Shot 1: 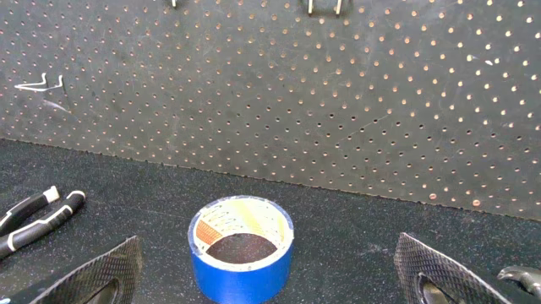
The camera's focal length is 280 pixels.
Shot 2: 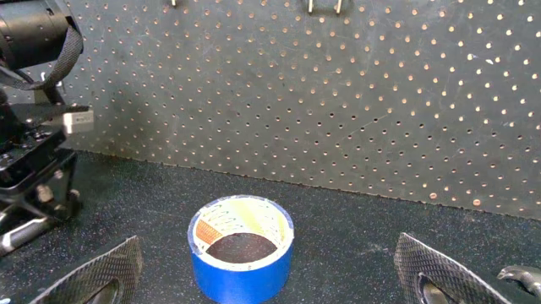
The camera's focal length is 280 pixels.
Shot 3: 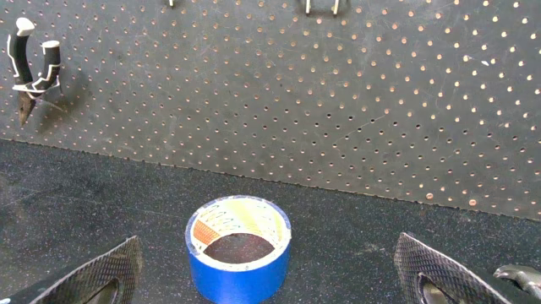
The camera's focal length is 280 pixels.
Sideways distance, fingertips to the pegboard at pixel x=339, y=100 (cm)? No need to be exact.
8 cm to the right
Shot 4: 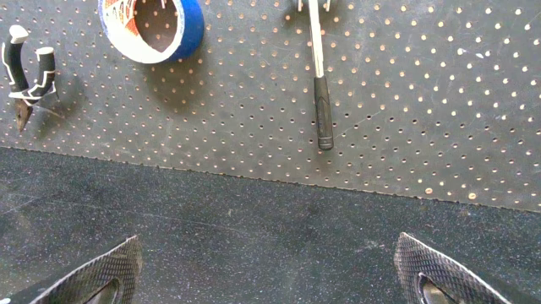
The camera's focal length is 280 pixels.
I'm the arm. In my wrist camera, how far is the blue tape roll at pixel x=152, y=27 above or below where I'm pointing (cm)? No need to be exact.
5 cm up
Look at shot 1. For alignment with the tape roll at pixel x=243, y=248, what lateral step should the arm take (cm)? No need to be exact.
3 cm to the left
